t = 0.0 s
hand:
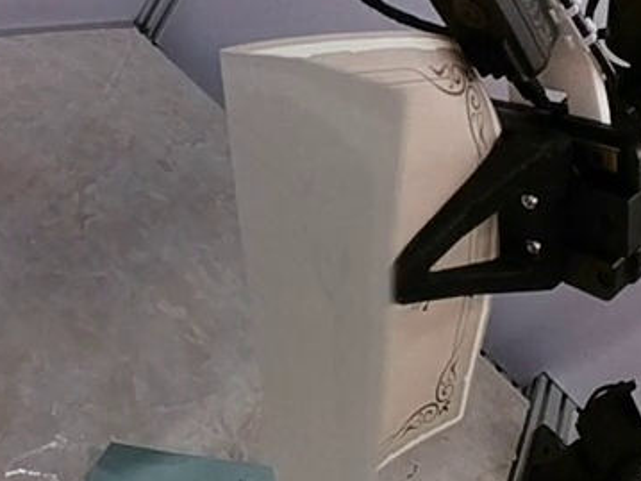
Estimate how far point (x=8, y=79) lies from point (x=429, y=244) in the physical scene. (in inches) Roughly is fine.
20
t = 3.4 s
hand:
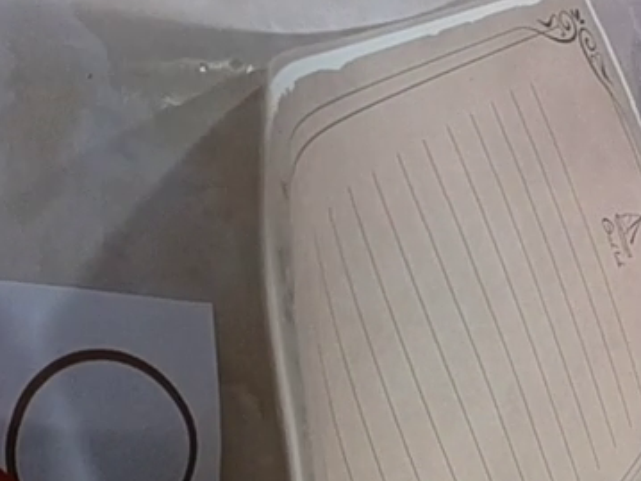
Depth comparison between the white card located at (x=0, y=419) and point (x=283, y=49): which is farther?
point (x=283, y=49)
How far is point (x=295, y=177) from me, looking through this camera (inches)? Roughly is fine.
5
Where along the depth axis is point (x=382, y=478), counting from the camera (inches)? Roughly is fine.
5
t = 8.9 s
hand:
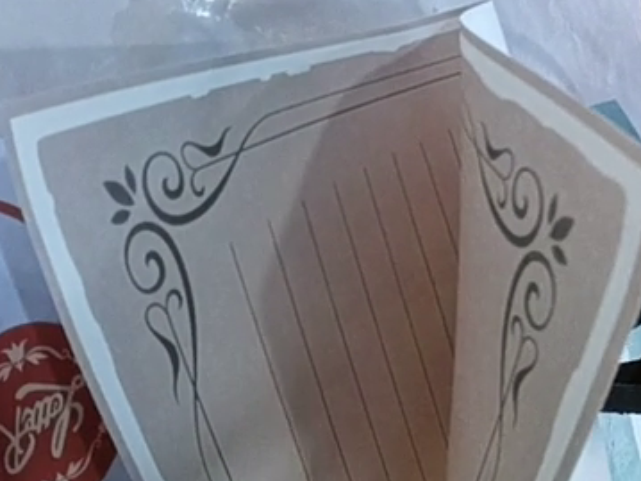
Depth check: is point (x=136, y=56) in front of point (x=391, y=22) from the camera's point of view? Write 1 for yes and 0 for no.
1
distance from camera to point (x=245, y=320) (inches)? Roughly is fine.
4
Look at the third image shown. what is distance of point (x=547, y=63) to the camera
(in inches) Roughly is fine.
9
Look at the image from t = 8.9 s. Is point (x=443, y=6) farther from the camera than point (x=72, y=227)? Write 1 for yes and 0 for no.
1
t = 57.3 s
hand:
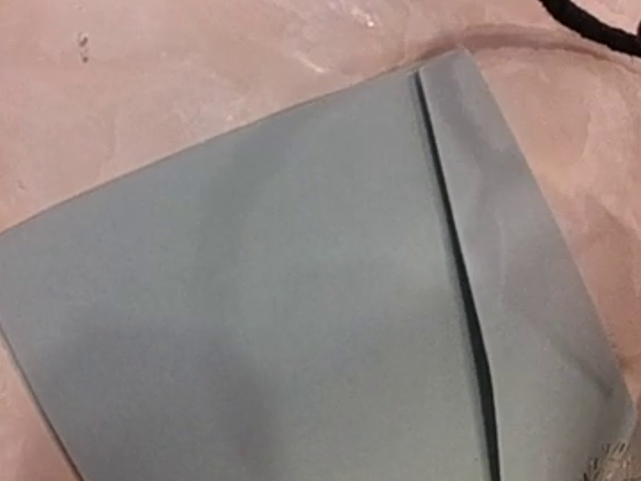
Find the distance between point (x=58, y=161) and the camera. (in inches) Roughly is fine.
4
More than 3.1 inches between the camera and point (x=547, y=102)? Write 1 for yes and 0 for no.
1
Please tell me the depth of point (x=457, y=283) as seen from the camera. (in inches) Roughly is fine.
5
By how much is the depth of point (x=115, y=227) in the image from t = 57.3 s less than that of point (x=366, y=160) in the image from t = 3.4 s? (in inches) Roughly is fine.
2
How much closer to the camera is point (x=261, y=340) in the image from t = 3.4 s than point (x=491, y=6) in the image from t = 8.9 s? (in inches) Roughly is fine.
3
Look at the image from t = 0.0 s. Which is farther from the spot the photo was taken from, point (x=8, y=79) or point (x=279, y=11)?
point (x=279, y=11)
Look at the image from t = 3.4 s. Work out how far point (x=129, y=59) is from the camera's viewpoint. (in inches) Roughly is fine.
4
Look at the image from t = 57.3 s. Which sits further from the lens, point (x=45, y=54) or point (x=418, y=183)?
point (x=418, y=183)
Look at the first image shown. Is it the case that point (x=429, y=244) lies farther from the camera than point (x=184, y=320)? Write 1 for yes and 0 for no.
0
